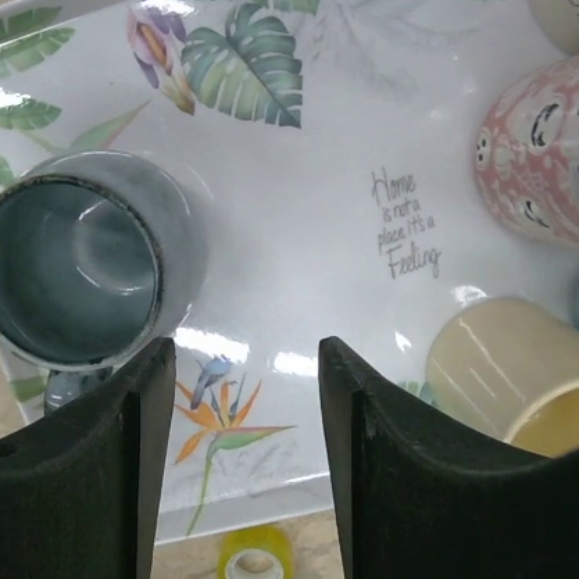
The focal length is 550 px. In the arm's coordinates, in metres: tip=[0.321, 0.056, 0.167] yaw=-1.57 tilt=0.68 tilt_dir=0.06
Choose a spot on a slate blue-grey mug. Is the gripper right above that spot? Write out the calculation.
Slate blue-grey mug: pixel (85, 254)
Going straight down, the gripper lands at: (262, 259)
Gap right in the picture ≈ -0.097 m
Gap up in the picture ≈ 0.003 m
Picture right, in the arm's axes = (cos(yaw), sin(yaw)) = (cos(-1.57), sin(-1.57)) = (0.001, -1.000)
Picture up, in the arm's axes = (-sin(yaw), cos(yaw)) = (1.000, 0.001)
Move = gap right * picture right + gap up * picture up = -0.097 * (0.001, -1.000) + 0.003 * (1.000, 0.001) = (0.003, 0.097) m
Goal = tip + move = (0.321, 0.056) + (0.003, 0.097) = (0.324, 0.153) m
Distance to move = sqrt(0.003^2 + 0.097^2) = 0.097 m
Lined up (within 0.02 m)? 0.097 >= 0.02, so no
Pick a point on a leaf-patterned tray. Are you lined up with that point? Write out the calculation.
Leaf-patterned tray: pixel (311, 86)
Going straight down, the gripper lands at: (262, 259)
Gap right in the picture ≈ 0.025 m
Gap up in the picture ≈ 0.089 m
Picture right, in the arm's axes = (cos(yaw), sin(yaw)) = (cos(-1.57), sin(-1.57)) = (0.001, -1.000)
Picture up, in the arm's axes = (-sin(yaw), cos(yaw)) = (1.000, 0.001)
Move = gap right * picture right + gap up * picture up = 0.025 * (0.001, -1.000) + 0.089 * (1.000, 0.001) = (0.089, -0.025) m
Goal = tip + move = (0.321, 0.056) + (0.089, -0.025) = (0.410, 0.031) m
Distance to move = sqrt(0.089^2 + (-0.025)^2) = 0.092 m
Lined up (within 0.02 m)? 0.092 >= 0.02, so no
